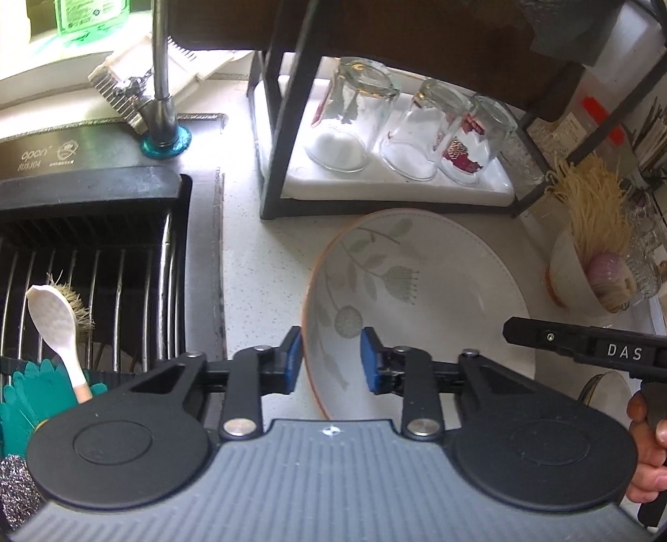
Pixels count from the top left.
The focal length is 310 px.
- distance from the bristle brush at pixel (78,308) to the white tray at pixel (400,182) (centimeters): 29.5
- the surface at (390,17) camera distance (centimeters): 16.2
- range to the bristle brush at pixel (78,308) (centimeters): 19.6
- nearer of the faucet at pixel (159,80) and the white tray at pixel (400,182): faucet
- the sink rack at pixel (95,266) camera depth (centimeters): 23.1
